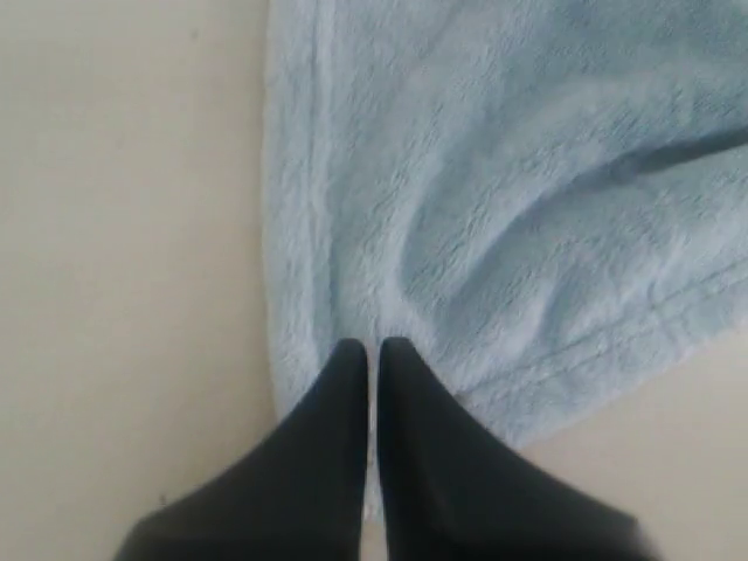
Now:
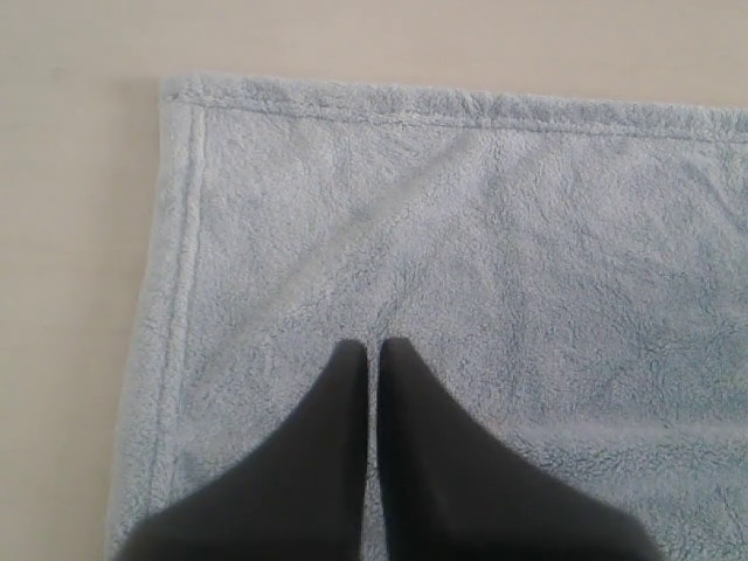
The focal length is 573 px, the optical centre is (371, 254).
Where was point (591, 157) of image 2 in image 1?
out of view
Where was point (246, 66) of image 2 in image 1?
out of view
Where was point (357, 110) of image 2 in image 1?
out of view
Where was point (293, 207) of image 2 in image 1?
out of view
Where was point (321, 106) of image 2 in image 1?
out of view
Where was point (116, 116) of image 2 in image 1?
out of view
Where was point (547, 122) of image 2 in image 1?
out of view
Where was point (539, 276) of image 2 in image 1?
out of view
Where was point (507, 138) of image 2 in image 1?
out of view
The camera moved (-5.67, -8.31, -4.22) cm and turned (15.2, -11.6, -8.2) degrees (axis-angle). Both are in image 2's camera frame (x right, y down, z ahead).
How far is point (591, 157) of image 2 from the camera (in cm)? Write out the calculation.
Match in image 1: out of view, so can't triangulate
Estimated depth ~ 31.2 cm
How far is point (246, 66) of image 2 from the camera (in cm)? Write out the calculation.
Match in image 1: out of view, so can't triangulate
Estimated depth ~ 30.5 cm
